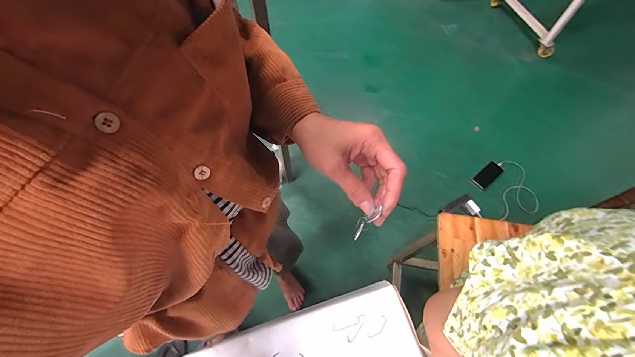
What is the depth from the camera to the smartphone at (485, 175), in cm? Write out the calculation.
Edges: (476, 186), (498, 164)
Actual span across the view ~ 15.2 cm
Span in pixels = sqrt((498 - 476)**2 + (186 - 164)**2) = 31 px
Focal length ~ 300 px
Depth = focal length * actual span / span in pixels = 300 * 15.2 / 31 = 147.1 cm
